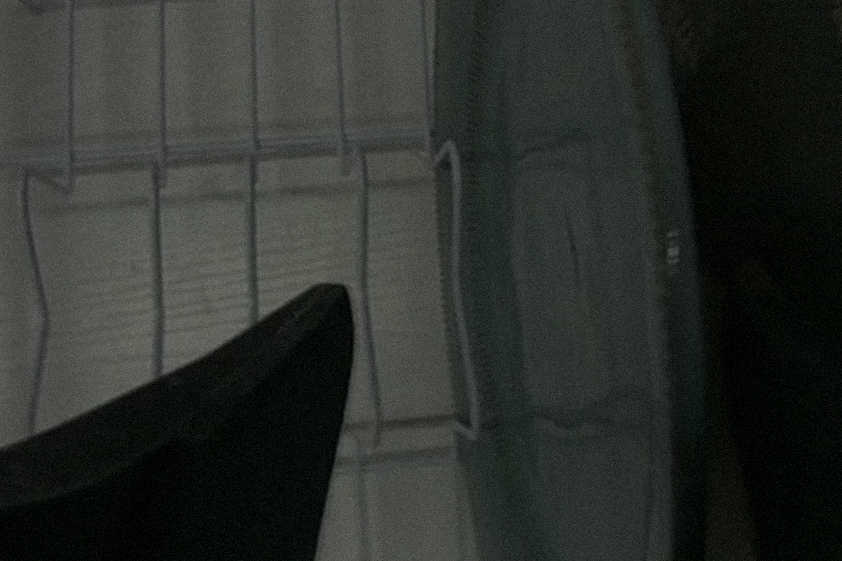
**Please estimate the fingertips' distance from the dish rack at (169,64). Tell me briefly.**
About 23.7 centimetres straight-line.

